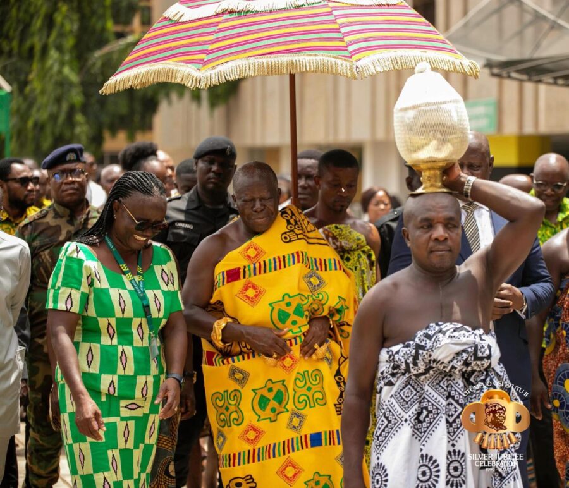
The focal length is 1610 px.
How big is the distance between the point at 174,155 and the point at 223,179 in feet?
157

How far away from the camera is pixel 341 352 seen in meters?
9.33

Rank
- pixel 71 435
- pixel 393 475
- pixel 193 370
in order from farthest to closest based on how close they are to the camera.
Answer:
pixel 193 370 → pixel 71 435 → pixel 393 475

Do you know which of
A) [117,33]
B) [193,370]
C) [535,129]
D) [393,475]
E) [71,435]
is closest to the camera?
[393,475]

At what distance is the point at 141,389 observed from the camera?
316 inches

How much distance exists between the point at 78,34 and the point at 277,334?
79.2 ft

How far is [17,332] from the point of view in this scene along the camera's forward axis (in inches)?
408

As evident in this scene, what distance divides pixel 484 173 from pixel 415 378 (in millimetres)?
2623

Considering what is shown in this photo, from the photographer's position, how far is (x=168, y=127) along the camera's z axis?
188 ft

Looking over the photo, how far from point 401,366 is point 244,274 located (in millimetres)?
2916

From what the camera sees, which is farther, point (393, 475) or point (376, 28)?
point (376, 28)

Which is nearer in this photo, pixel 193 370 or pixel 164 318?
pixel 164 318

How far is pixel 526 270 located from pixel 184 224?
3118 mm

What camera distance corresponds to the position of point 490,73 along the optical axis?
65.5 ft

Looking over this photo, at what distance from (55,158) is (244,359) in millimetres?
2704

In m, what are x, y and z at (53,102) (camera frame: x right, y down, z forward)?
(-4.65, -2.84, 32.44)

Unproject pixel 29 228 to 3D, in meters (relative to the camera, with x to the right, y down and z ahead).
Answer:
(-1.74, -0.11, 10.98)

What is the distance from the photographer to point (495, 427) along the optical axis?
6.05m

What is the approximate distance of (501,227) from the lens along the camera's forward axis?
27.5 ft

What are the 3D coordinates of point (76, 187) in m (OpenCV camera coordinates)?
(-1.42, -0.39, 11.05)

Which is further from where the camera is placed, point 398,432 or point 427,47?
point 427,47

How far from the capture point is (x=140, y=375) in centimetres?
801

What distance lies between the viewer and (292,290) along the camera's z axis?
8.90m
